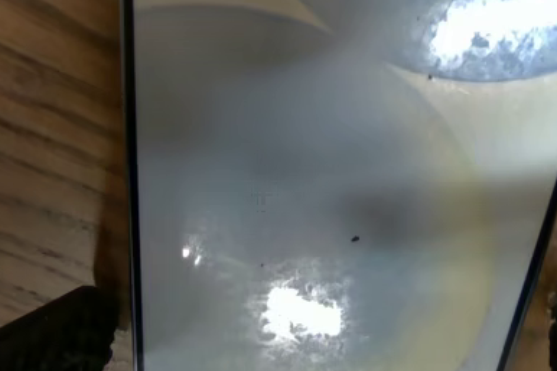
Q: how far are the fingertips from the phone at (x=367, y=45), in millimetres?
around 55 millimetres
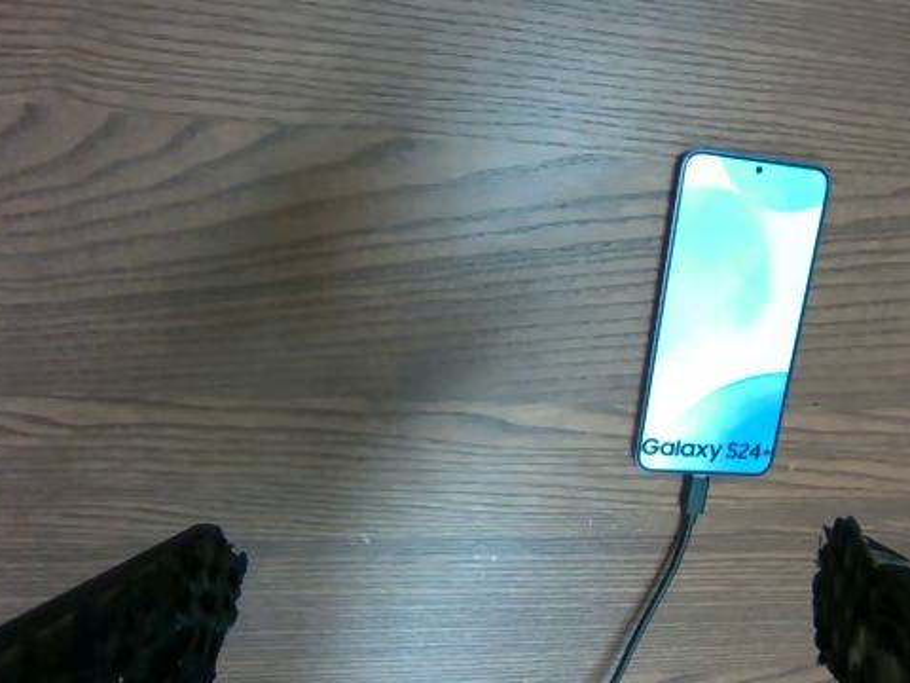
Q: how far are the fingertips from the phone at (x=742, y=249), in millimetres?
around 235 millimetres
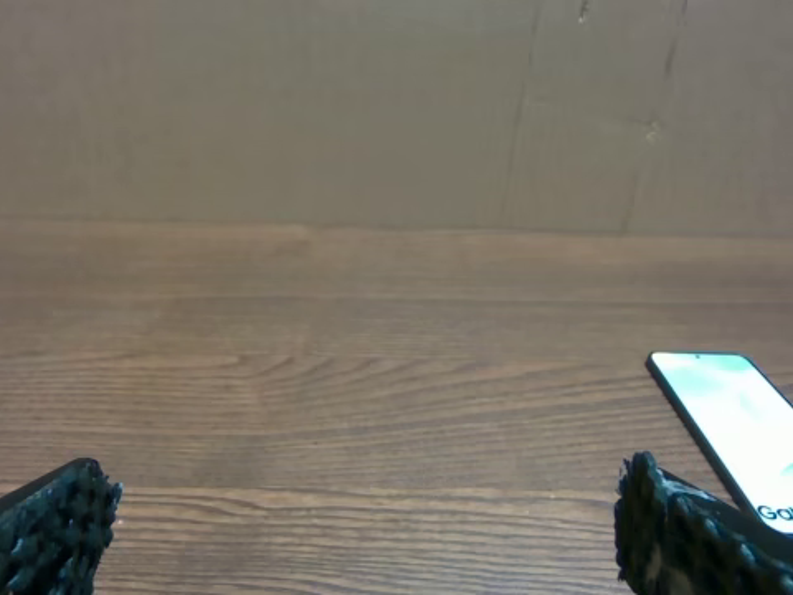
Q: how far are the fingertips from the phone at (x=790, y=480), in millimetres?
around 325 millimetres
